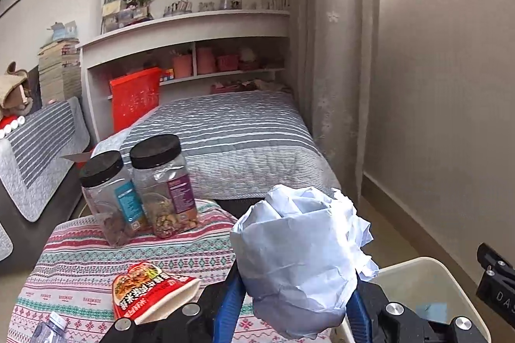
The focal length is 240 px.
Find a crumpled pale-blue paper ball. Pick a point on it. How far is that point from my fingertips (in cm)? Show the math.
Where the fingertips would meet: pixel (292, 267), depth ≈ 13.1 cm
Crumpled pale-blue paper ball: pixel (301, 259), depth ≈ 8.5 cm
Forward = object depth - fingertip depth = 8.5 - 13.1 = -4.6 cm
Right of the fingertips ≈ 0.3 cm
Down from the fingertips ≈ -1.5 cm
Distance = √(forward² + right² + down²) = √((-4.6)² + 0.3² + (-1.5)²) = 4.8 cm
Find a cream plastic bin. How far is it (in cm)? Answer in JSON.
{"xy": [449, 278], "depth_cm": 33.6}
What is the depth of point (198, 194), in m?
0.48
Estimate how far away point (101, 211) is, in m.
0.31
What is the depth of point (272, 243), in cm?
8.6
